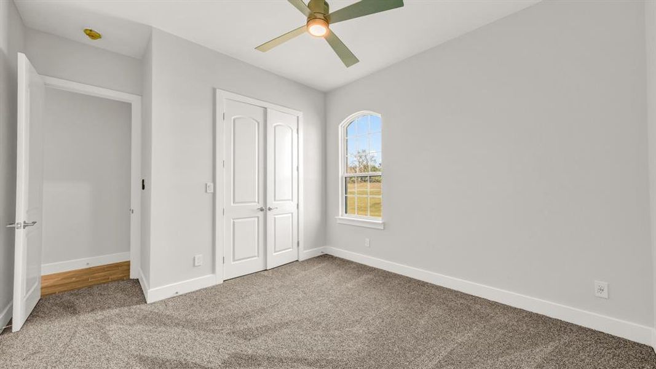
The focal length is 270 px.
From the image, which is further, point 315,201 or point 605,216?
point 315,201

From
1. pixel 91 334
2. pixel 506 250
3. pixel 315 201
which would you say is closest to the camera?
pixel 91 334

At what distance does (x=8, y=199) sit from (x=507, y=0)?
15.8 ft

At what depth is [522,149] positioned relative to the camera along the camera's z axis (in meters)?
2.61

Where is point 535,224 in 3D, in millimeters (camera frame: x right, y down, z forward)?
(1952, 379, 2527)

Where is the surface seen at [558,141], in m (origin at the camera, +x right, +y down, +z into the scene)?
(2.06, -0.38, 2.40)

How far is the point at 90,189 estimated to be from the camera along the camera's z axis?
400 centimetres

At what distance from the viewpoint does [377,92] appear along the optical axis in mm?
3902

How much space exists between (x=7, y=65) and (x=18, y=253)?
1605mm

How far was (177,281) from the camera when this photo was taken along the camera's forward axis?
2.95 meters

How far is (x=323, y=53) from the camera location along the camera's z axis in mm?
3385

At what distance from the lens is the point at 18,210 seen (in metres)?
2.12

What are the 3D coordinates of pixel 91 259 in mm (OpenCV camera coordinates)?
(-3459, 1104, 3932)

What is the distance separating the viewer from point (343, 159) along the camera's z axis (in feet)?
14.8

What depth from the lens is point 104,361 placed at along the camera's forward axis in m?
1.81

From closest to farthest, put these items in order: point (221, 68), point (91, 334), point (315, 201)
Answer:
point (91, 334) < point (221, 68) < point (315, 201)

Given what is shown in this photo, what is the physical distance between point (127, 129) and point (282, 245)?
3124 millimetres

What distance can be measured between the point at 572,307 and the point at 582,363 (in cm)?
68

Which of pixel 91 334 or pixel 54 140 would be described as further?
pixel 54 140

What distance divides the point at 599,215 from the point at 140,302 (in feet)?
14.0

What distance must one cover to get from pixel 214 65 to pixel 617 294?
14.8 feet

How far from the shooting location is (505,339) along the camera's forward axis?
2.06m

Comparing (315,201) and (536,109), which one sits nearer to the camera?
(536,109)
